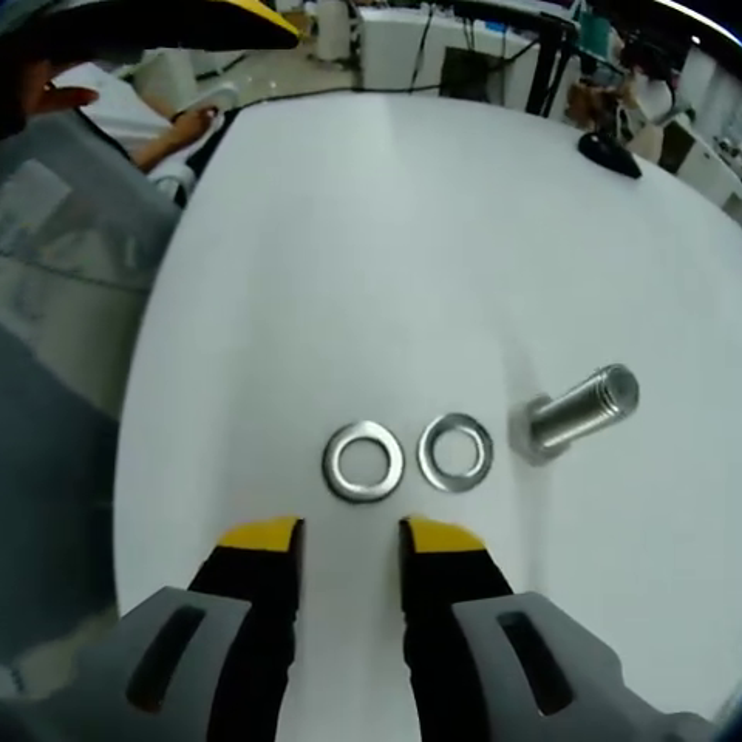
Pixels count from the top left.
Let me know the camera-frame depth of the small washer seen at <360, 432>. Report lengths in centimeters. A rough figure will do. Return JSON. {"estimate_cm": 14}
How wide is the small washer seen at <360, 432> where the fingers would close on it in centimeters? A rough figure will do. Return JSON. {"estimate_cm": 3}
